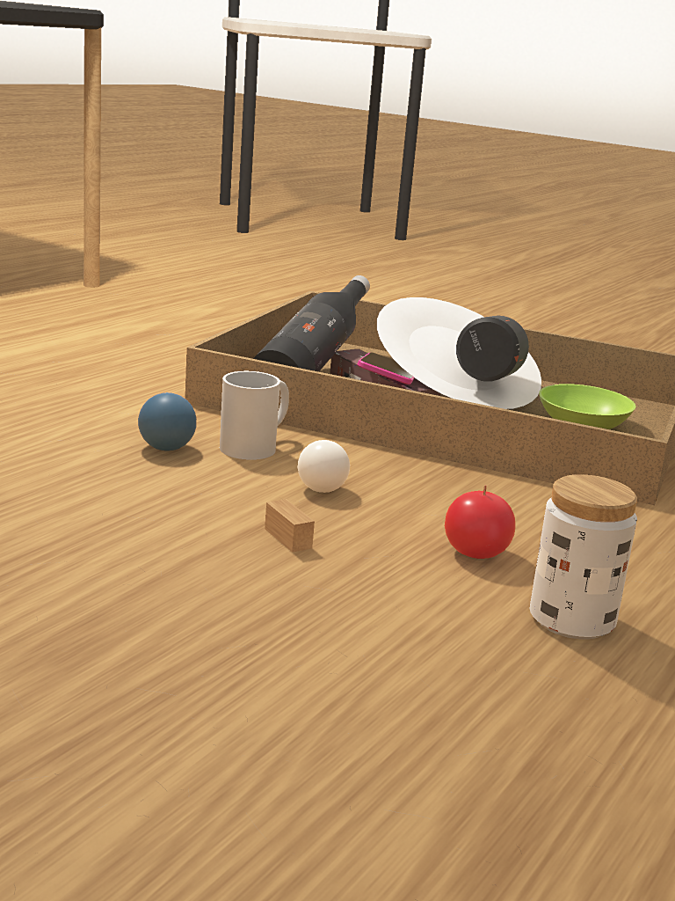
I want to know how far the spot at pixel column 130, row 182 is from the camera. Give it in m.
Estimated at 3.2 m.

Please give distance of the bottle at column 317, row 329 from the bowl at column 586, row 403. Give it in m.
Just about 0.4 m.

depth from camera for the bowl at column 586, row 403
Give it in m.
Roughly 1.5 m.

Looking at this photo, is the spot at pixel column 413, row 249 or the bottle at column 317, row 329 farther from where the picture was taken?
The more distant is the spot at pixel column 413, row 249.

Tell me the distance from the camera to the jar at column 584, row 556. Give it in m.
Roughly 0.9 m from the viewpoint.

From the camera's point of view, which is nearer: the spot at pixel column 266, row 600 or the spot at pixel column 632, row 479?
The spot at pixel column 266, row 600 is closer.

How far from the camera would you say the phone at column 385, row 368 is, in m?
It's 1.4 m away.

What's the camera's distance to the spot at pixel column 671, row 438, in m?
Somewhere near 1.3 m.

